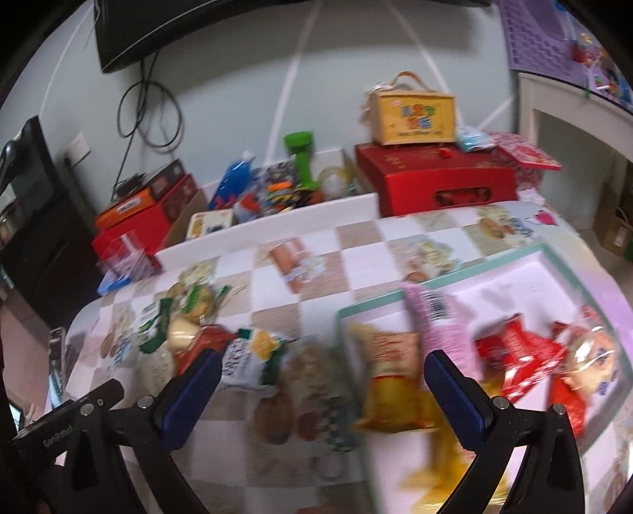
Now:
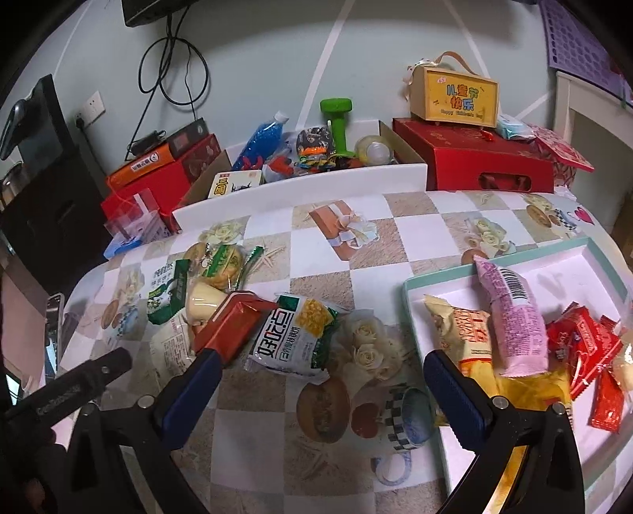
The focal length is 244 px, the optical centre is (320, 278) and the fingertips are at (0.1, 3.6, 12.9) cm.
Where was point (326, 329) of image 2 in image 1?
[274, 354]
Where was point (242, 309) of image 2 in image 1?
[211, 340]
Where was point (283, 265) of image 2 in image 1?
[245, 300]
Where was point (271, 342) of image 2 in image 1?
[232, 366]
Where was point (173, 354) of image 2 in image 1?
[160, 377]
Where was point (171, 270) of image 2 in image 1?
[156, 307]
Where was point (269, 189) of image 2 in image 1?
[236, 231]
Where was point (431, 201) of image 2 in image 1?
[378, 230]
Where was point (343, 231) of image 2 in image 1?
[296, 267]
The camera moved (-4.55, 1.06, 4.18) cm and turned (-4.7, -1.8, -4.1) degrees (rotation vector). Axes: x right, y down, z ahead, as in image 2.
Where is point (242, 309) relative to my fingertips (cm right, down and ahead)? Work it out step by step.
In image 1: (211, 340)
Lens distortion: too large to triangulate
Depth by eye ≈ 18.0 cm
Right of the camera ≈ -6.0 cm
Down from the camera ≈ 2.4 cm
From the fingertips = (right, down, depth) − fingertips = (-6.0, 2.4, 18.0) − (0.1, 3.6, 12.9) = (-6.1, -1.2, 5.1) cm
Would closing now pinch that exact spot? no
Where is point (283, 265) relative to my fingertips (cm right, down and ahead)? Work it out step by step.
In image 1: (245, 300)
Lens distortion: too large to triangulate
Depth by eye ≈ 25.6 cm
Right of the camera = (x − centre x) × depth / focal length = (283 − 320) × 25.6 / 244 = -3.9 cm
Down from the camera = (y − centre y) × depth / focal length = (265 − 278) × 25.6 / 244 = -1.4 cm
From the fingertips = (right, down, depth) − fingertips = (-3.9, -1.4, 25.6) − (0.1, 3.6, 12.9) = (-4.0, -5.0, 12.7) cm
Would closing now pinch that exact spot? no
